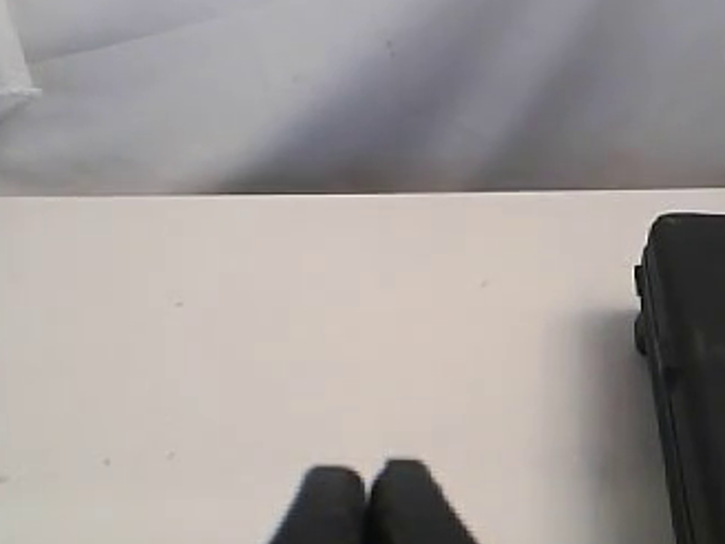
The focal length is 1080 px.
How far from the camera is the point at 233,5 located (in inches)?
31.79

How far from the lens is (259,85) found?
0.835 metres

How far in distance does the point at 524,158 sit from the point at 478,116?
0.053 meters

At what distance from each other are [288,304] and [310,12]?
32.6 centimetres

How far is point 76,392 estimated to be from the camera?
0.494 meters

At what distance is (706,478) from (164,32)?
0.589 metres

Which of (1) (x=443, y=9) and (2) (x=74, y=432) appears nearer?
(2) (x=74, y=432)

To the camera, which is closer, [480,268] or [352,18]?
[480,268]

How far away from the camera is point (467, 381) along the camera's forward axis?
1.627 ft

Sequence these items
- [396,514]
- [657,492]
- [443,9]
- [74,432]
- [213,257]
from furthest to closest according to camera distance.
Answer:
[443,9], [213,257], [74,432], [657,492], [396,514]

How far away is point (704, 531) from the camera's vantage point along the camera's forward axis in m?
0.330

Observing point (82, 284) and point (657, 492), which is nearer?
point (657, 492)

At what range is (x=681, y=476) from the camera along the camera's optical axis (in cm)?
36.5

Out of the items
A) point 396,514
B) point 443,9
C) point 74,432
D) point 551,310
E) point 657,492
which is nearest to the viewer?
point 396,514

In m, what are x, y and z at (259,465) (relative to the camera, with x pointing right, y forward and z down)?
(-0.042, 0.446, 0.080)

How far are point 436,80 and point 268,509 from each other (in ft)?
1.611

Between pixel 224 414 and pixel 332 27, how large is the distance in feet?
1.383

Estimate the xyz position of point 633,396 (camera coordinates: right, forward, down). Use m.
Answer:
(0.120, 0.483, 0.055)

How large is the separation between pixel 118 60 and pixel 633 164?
0.410m

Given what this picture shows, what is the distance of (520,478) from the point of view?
43.6 centimetres

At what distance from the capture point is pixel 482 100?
849 millimetres

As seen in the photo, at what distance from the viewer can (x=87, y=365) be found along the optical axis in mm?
515

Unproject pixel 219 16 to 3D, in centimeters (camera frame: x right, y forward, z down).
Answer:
(-10.6, 81.1, -18.9)
